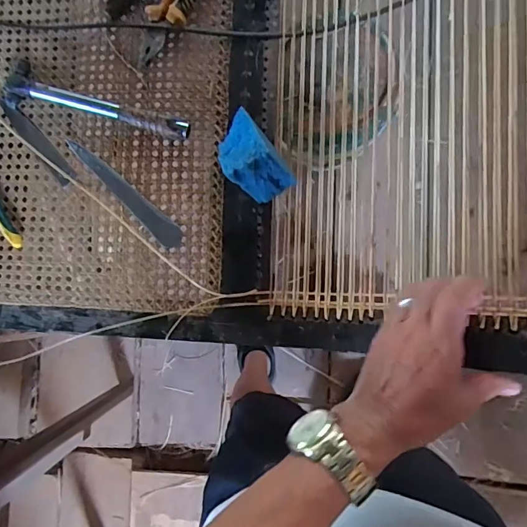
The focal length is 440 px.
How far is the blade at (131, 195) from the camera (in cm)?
53.7
